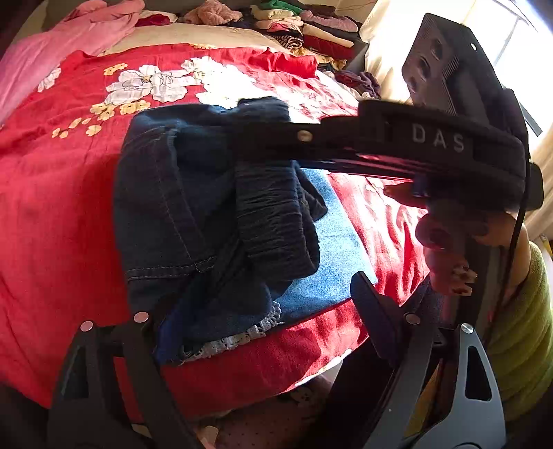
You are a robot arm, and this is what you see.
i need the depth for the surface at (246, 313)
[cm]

11.0

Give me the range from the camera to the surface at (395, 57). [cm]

123.9

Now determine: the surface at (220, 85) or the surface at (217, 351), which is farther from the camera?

surface at (220, 85)

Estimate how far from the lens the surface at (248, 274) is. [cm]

11.1

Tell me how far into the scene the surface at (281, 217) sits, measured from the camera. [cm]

10.2

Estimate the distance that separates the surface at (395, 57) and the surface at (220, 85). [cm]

191.1

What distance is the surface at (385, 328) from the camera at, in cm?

7.1

